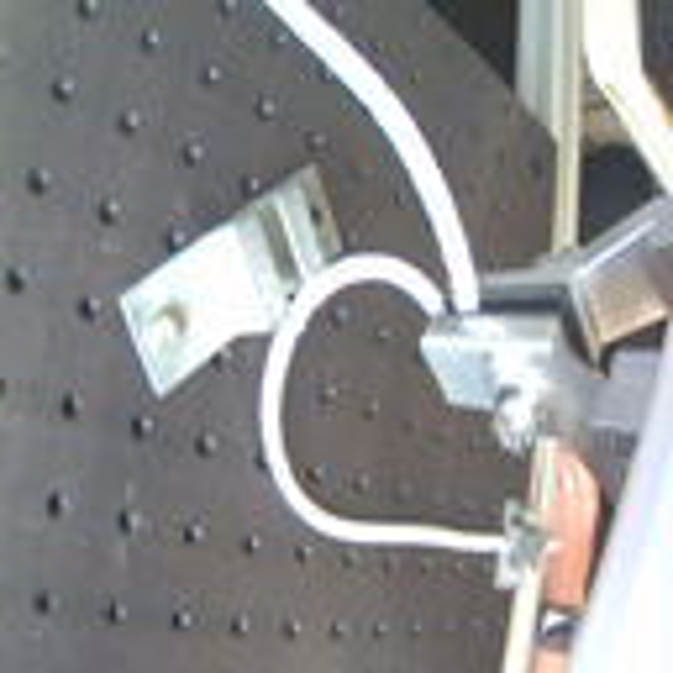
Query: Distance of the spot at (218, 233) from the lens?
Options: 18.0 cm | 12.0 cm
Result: 18.0 cm
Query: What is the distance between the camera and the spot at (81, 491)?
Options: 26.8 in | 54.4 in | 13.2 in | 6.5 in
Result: 6.5 in
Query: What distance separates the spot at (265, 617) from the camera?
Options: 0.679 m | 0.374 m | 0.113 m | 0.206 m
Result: 0.206 m
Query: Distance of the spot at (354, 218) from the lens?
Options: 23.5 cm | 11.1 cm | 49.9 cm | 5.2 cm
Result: 23.5 cm
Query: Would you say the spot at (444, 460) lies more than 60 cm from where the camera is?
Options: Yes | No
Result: No
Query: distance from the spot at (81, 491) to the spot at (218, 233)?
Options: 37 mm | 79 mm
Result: 79 mm
